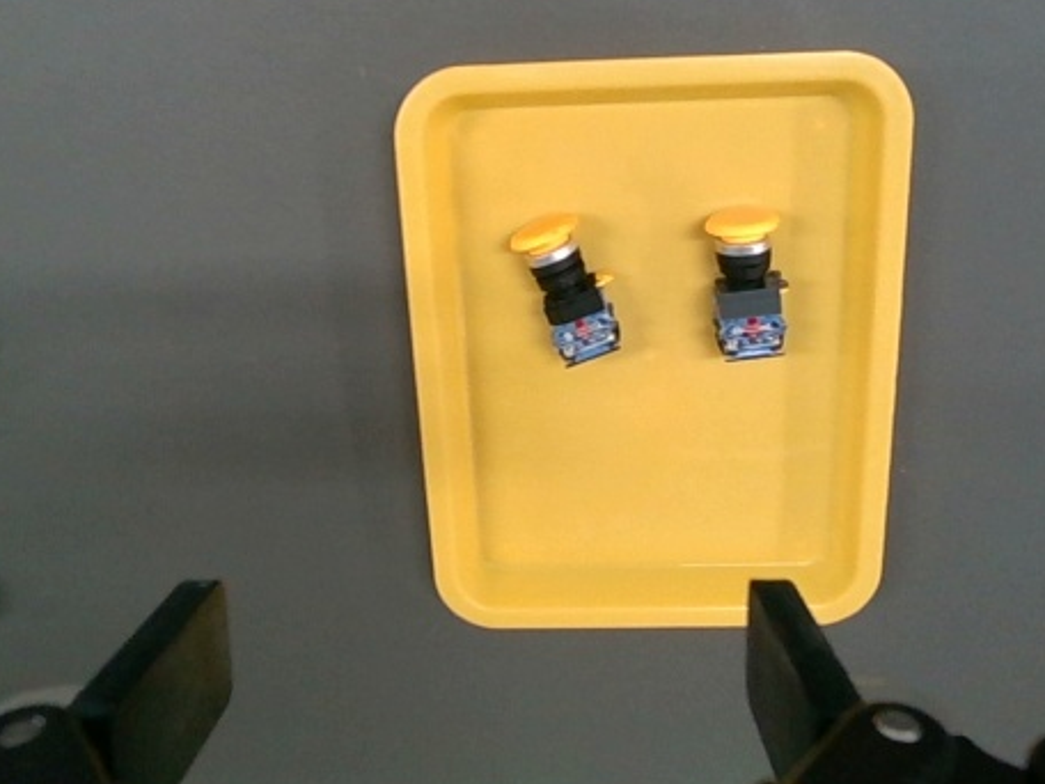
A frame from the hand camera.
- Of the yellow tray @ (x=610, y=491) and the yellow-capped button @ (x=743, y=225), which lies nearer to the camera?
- The yellow-capped button.
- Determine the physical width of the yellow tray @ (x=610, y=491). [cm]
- 26.6 centimetres.
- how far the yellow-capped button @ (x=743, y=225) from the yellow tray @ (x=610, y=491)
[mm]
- 188 millimetres.
